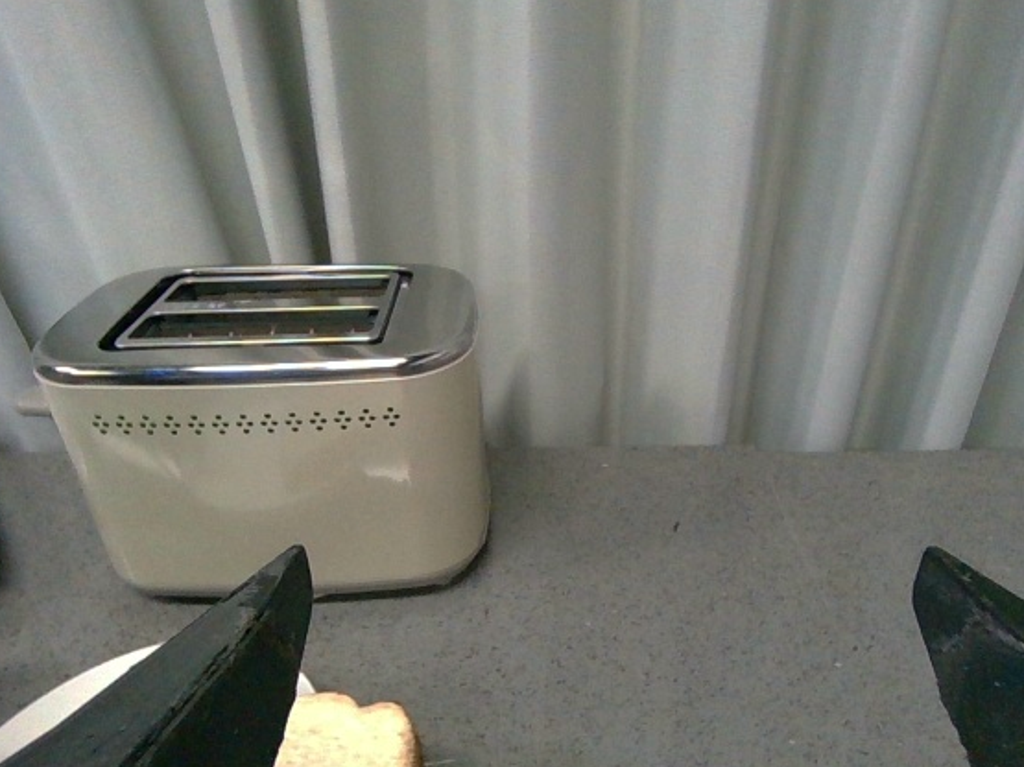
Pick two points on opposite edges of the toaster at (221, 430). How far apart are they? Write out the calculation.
Real size: about 23.9 cm
Opposite edges: (59, 433), (481, 427)
Size in pixels = sqrt((481 - 59)^2 + (433 - 427)^2) = 422 px
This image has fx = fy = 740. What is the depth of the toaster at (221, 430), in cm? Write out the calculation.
Depth = focal length * real size / size in pixels = 740 * 23.9 / 422 = 41.9 cm
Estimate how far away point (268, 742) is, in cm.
8.7
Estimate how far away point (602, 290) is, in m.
0.620
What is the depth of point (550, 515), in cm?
56.3
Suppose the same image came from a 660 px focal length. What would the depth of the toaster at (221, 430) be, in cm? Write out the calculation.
Depth = focal length * real size / size in pixels = 660 * 23.9 / 422 = 37.4 cm
